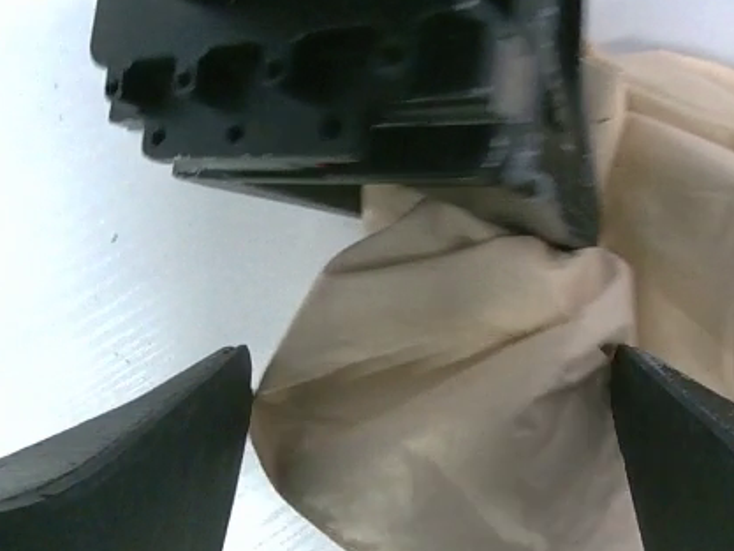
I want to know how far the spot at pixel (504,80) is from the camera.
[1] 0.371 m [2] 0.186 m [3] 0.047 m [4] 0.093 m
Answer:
4
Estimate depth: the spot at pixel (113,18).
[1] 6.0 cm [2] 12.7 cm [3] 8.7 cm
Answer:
2
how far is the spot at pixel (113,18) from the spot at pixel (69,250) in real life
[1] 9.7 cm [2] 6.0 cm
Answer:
1
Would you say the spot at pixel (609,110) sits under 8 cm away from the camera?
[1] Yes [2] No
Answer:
2
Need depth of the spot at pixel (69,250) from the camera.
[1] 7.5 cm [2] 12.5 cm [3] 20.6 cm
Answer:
3
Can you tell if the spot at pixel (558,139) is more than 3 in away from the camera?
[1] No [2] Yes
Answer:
2
